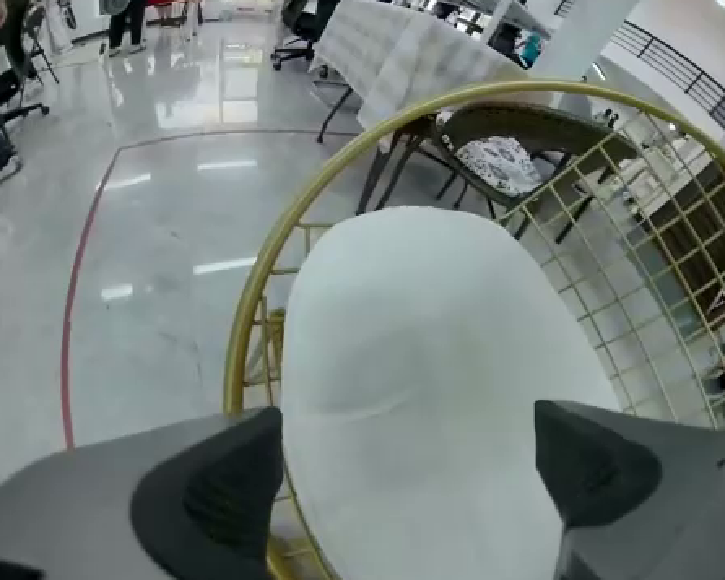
Query: Of the spot at (210, 393) and the spot at (481, 86), which sits deeper in the scene?
Result: spot at (210, 393)
Query: Need the farther of the spot at (186, 293) and the spot at (298, 203) from the camera.
Result: spot at (186, 293)
Query: The spot at (447, 69) and the spot at (186, 267): which one is nearer to the camera?
Result: spot at (447, 69)
